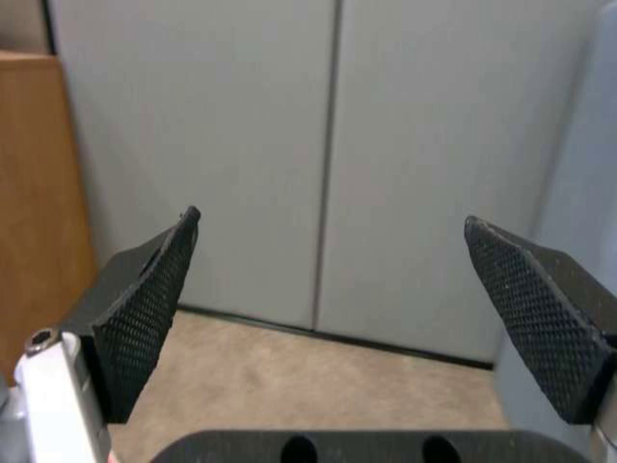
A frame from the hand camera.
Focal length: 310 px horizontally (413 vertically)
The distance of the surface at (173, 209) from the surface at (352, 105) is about 43 cm.
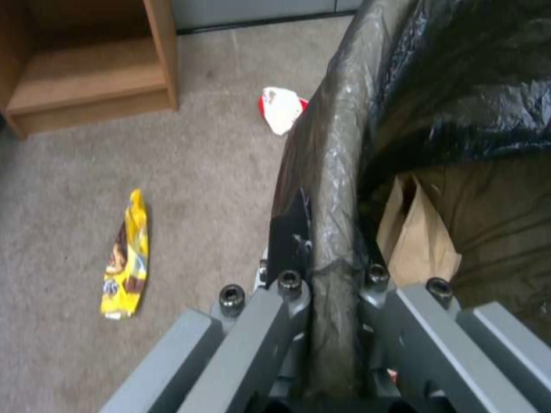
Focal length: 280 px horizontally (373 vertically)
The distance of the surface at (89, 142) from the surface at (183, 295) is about 44 cm.
